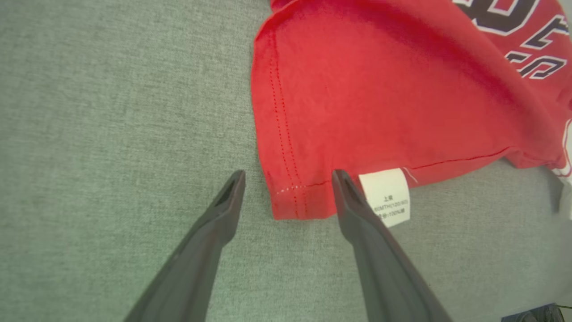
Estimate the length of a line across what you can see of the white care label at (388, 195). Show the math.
Actual size ≈ 3.1 cm
Endpoints: (380, 171), (397, 223)
Size in the image = √((397 - 380)² + (223 - 171)²) = 55 px
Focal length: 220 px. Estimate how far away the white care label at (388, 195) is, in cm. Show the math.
Distance = focal length · actual size / size in the image = 220 · 3.1 / 55 = 12.4 cm
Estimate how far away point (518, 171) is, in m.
0.191
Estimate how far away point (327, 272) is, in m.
0.129
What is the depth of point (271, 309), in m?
0.120
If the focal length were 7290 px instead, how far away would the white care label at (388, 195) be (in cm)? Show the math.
Distance = focal length · actual size / size in the image = 7290 · 3.1 / 55 = 410.9 cm
